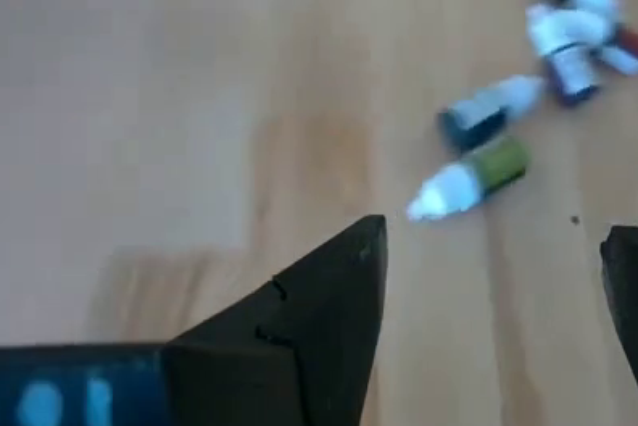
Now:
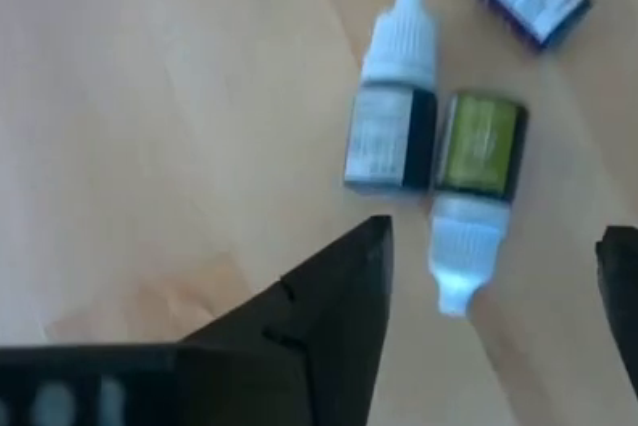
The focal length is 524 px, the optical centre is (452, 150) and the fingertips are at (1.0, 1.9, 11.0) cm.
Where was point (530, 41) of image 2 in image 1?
[562, 97]
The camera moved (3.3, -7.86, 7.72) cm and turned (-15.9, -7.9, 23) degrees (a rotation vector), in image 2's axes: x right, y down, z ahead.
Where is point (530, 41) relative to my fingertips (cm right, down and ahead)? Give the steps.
Match in image 1: (562, 97)
Lens distortion: small
Corrected for the turn = (562, 97) rotated by (15.9, 7.9, -23) degrees = (586, -120)
Shift in y = -120 - 41 = -161 px
Pixels from centre = -120 - 150 = -270 px
Depth = (focal length × move down - pixels from centre × move ahead) / shift = (524 × (-7.86) - (-270) × 7.72) / (-161) = (-4118.64 - (-2084.4)) / (-161) = -2034.24 / (-161) = 12.6 cm
Right of the camera = (x - centre x) × depth / focal length = (530 - 452) × 12.6 / 524 = 1.9 cm
Down from the camera = (y - centre y) × depth / focal length = (41 - 150) × 12.6 / 524 = -2.6 cm
Offset = (right, down, depth) - fingertips = (1.9, -2.6, 12.6) - (1.0, 1.9, 11.0) = (0.9, -4.5, 1.6) cm
Between the fingers? no
